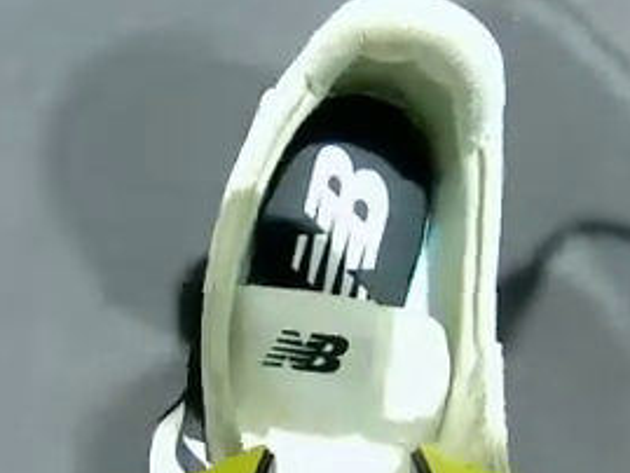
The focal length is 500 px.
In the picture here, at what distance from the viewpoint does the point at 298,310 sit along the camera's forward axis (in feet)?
0.428

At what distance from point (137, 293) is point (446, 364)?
0.136 m

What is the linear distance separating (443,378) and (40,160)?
0.634ft

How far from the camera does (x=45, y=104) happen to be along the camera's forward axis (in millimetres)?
204

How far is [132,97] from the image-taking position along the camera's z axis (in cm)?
20.8

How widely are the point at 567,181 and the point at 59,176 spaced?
242 millimetres

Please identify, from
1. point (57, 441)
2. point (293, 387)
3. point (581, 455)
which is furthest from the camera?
point (581, 455)

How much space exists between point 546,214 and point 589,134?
5.2 cm

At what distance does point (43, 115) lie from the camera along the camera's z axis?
0.204 m

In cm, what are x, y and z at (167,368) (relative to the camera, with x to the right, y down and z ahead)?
(-6.5, 5.7, 20.4)

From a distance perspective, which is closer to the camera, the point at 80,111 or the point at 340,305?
the point at 340,305

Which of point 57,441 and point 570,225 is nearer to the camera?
point 57,441

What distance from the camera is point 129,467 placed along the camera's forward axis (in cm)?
20.0

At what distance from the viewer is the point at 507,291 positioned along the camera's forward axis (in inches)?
8.66

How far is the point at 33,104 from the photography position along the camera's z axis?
8.02 inches

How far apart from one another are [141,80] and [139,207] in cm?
5.8

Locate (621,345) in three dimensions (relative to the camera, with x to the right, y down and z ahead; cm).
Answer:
(16.4, 5.6, 22.5)

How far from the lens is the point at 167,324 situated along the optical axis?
0.674ft

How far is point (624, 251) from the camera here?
0.227 meters

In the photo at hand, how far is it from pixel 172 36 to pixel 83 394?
16.8 centimetres

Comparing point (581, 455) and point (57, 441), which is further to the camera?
point (581, 455)

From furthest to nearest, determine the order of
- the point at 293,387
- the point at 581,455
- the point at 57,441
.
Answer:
the point at 581,455, the point at 57,441, the point at 293,387

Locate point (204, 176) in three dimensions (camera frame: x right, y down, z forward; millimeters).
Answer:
(-47, -26, 210)
